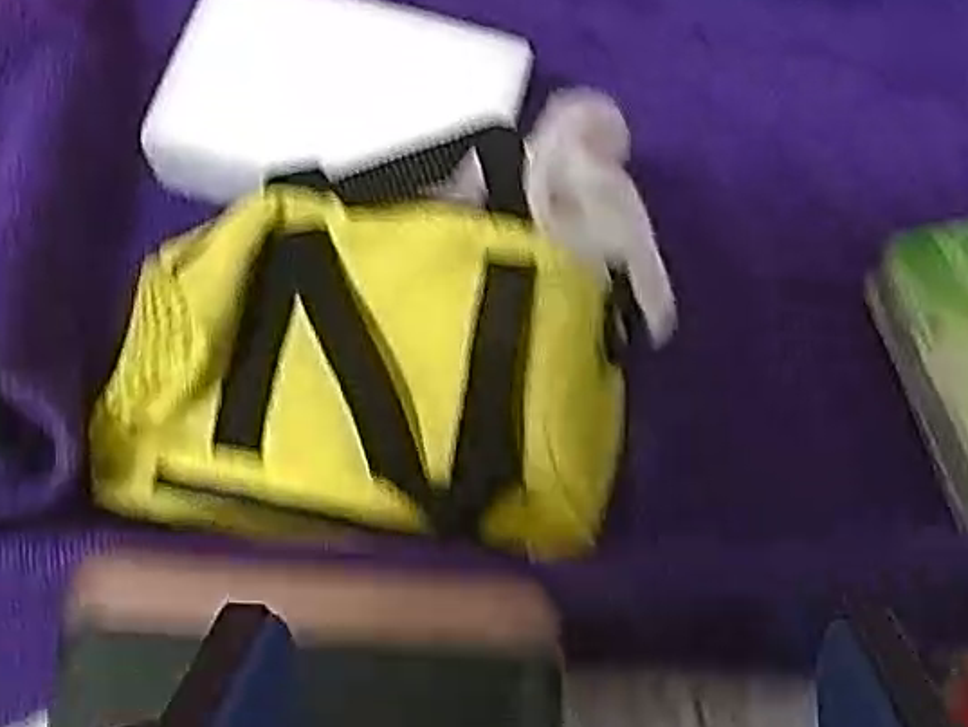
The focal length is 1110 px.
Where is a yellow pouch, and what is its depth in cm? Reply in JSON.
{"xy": [379, 358], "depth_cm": 22.3}
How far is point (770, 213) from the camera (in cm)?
29.0
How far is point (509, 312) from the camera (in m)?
0.22
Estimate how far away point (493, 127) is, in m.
0.21
